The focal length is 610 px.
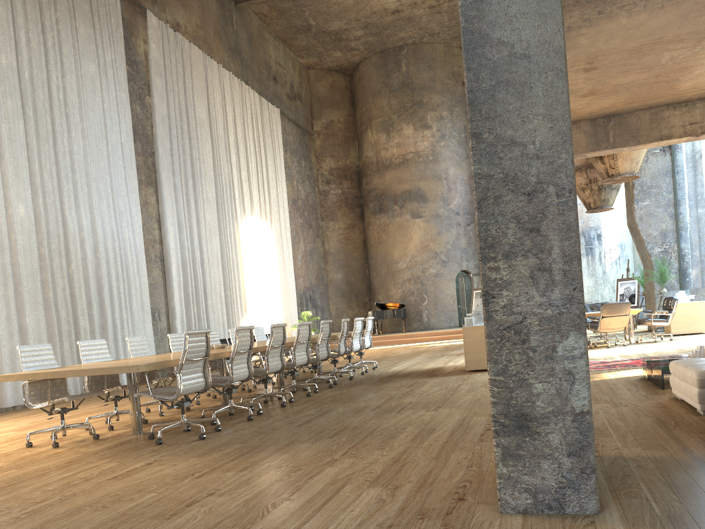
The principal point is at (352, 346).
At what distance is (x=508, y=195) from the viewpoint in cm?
277

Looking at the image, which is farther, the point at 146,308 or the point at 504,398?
the point at 146,308

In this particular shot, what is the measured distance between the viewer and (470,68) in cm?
278

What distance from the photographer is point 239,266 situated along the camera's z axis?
17.6 metres

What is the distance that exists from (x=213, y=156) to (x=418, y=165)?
9814mm

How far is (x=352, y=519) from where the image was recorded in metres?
2.98

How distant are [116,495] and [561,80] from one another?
3431 mm

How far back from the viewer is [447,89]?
2395 centimetres

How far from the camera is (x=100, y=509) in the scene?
356 cm

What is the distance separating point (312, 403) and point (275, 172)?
49.1 ft

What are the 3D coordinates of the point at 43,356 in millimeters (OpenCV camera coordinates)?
(-3232, 105, 6319)

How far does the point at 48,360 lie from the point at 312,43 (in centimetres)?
2027

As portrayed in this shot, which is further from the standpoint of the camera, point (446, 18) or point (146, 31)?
point (446, 18)

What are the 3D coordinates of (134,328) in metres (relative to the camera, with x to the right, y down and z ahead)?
(-4.65, -0.37, 12.92)

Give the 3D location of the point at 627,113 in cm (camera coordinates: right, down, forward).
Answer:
(432, -366, 951)

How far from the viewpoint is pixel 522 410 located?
9.22 feet

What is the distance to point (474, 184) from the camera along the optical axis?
281 centimetres

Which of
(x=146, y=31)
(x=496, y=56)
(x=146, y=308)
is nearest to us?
(x=496, y=56)

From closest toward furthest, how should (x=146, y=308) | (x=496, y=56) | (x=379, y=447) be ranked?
(x=496, y=56)
(x=379, y=447)
(x=146, y=308)

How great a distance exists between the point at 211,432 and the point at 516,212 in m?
4.11

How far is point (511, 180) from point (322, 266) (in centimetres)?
2258

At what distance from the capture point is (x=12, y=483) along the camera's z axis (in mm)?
4482

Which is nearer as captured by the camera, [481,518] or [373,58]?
[481,518]
